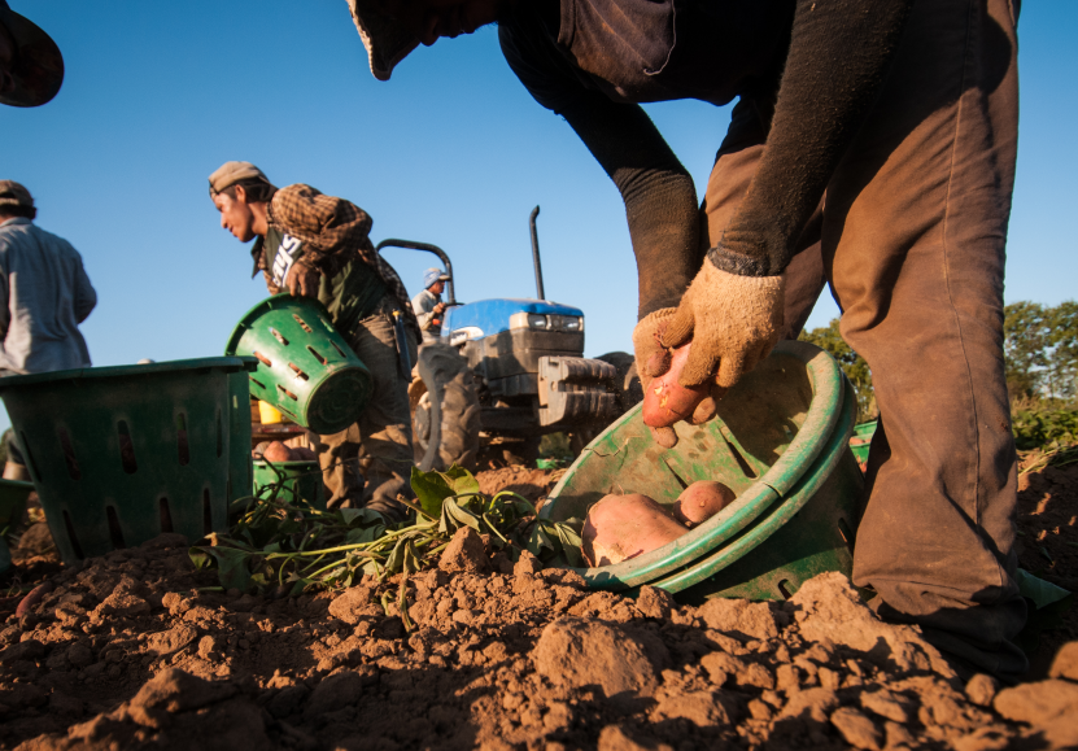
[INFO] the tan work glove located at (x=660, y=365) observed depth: 107.2 cm
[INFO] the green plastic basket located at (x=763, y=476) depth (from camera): 93.4 cm
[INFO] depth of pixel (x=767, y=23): 96.9 cm
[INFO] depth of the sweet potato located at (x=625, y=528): 106.4 cm
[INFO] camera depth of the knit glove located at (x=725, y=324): 94.0 cm
